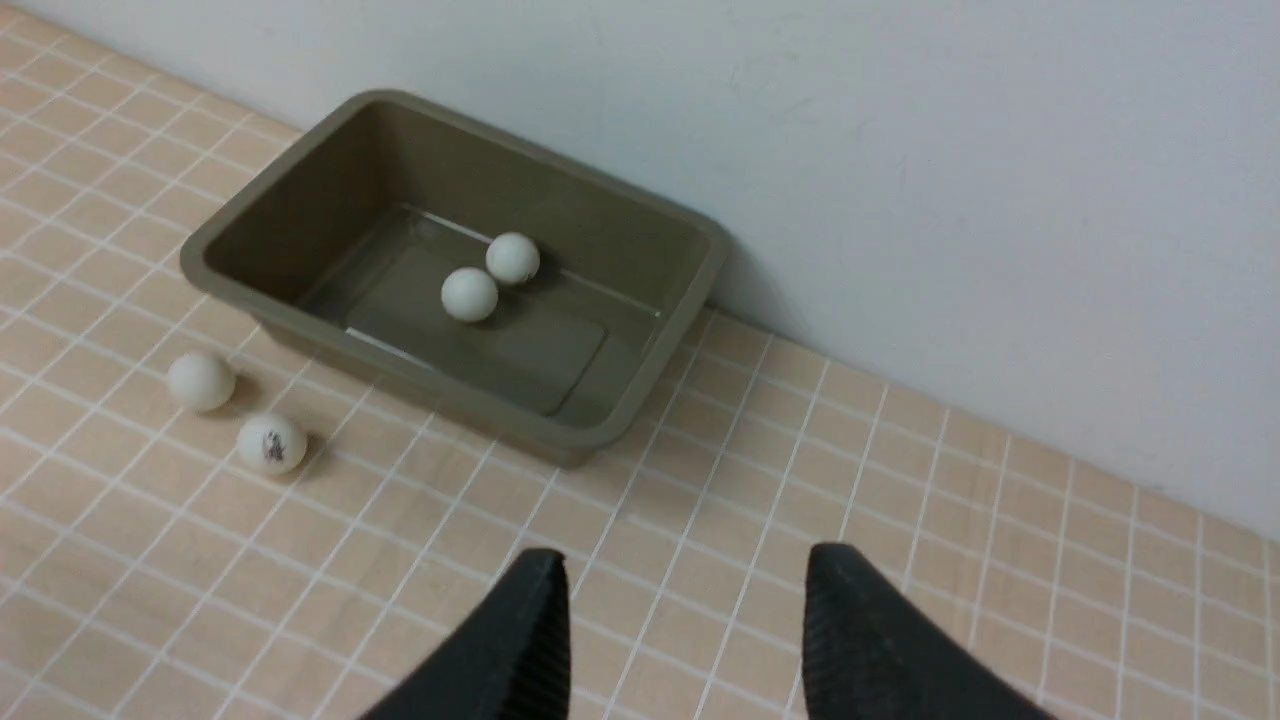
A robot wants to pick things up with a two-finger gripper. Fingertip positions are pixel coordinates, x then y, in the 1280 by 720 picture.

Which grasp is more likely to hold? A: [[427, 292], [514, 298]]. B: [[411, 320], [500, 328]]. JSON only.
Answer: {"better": "A", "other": "slips"}

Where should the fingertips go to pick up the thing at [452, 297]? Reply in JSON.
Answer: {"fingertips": [[435, 307], [504, 310]]}

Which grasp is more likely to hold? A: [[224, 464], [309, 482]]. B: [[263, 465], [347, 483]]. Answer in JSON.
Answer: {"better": "A", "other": "finger_hits_object"}

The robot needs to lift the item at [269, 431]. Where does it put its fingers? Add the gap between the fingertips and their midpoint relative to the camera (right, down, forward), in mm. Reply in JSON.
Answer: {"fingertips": [[225, 454], [320, 473]], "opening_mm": 59, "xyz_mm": [-242, 55, 571]}

